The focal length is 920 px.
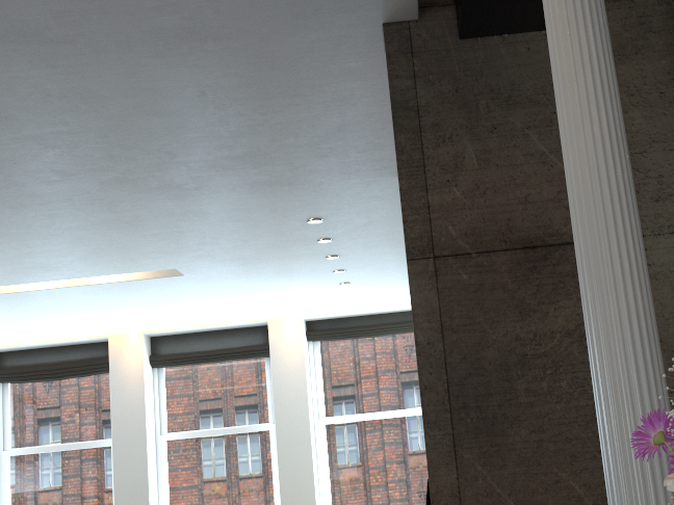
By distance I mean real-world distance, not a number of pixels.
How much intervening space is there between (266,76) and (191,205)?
1.97 metres

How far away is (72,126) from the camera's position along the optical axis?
4.49 meters

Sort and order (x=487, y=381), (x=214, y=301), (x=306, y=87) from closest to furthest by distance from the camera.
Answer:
(x=487, y=381) < (x=306, y=87) < (x=214, y=301)

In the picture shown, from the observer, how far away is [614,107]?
2.23 meters

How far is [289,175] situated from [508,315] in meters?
2.38

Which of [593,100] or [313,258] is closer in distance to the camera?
[593,100]

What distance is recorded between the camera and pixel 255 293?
352 inches

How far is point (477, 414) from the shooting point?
10.8 feet

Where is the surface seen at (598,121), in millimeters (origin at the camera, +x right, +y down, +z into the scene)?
(633, -319, 2203)

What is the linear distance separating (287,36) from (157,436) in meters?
7.91

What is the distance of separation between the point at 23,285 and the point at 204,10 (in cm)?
515

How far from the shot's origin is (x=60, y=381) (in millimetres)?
11107

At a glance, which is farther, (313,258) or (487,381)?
(313,258)

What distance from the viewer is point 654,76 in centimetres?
351

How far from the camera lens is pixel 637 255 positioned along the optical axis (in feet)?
7.03

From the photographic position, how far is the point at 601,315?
2.12 m

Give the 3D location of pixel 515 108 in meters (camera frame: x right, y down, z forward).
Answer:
(0.69, -0.56, 3.54)

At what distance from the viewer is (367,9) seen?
3.55 m

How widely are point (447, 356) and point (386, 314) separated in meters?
7.47

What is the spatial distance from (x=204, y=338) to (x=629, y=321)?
9.19 metres

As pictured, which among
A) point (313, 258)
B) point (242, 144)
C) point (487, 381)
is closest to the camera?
point (487, 381)

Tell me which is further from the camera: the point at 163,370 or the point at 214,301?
the point at 163,370

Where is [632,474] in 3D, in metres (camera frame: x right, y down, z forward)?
(0.66, 0.50, 2.02)
